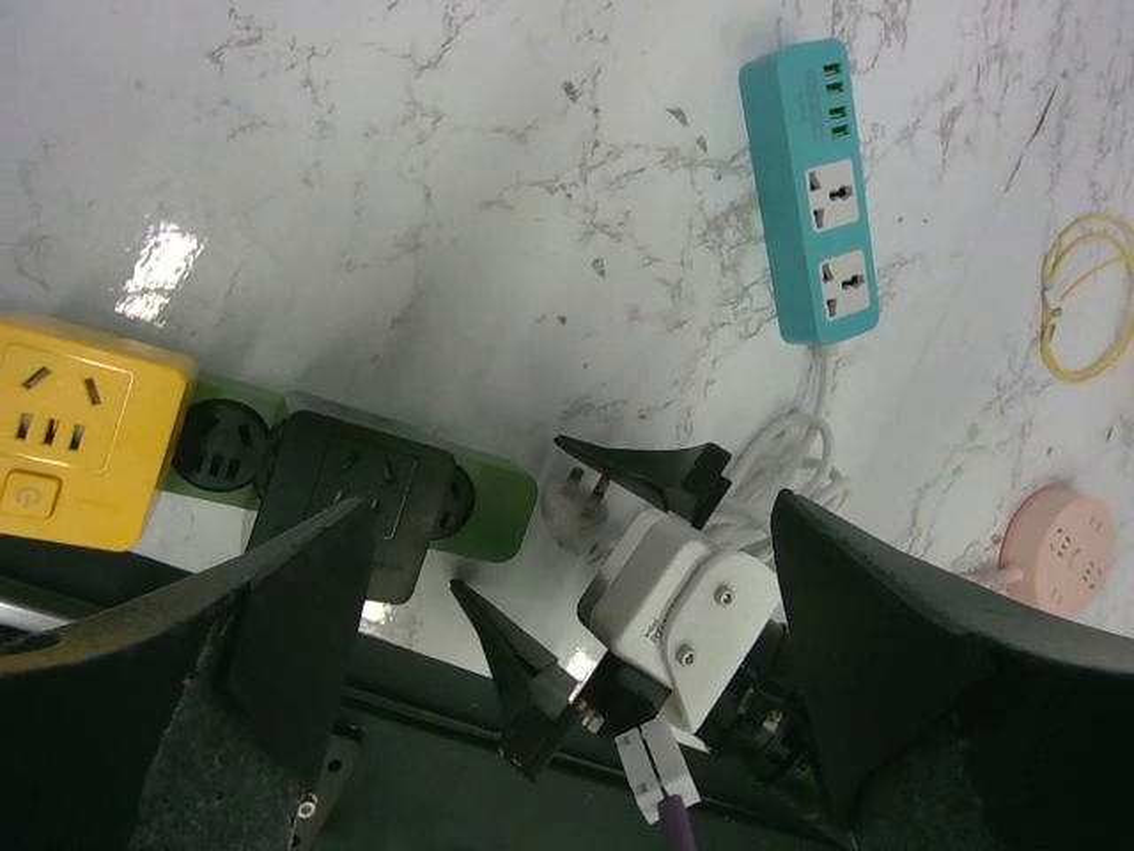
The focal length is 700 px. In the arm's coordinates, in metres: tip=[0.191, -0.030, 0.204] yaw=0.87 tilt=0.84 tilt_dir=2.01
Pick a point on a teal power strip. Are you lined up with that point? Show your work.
Teal power strip: at (798, 96)
Where the gripper would land, going straight down: (442, 443)
Gap right in the picture: about 0.202 m
Gap up in the picture: about 0.159 m
Picture right, in the arm's axes = (cos(yaw), sin(yaw)) = (cos(0.87), sin(0.87)) = (0.645, 0.764)
Picture up, in the arm's axes = (-sin(yaw), cos(yaw)) = (-0.764, 0.645)
Move = gap right * picture right + gap up * picture up = 0.202 * (0.645, 0.764) + 0.159 * (-0.764, 0.645) = (0.009, 0.257) m
Target = tip + move = (0.191, -0.030) + (0.009, 0.257) = (0.200, 0.227) m
Distance to move = sqrt(0.009^2 + 0.257^2) = 0.257 m
Lined up (within 0.02 m)? 0.257 >= 0.02, so no
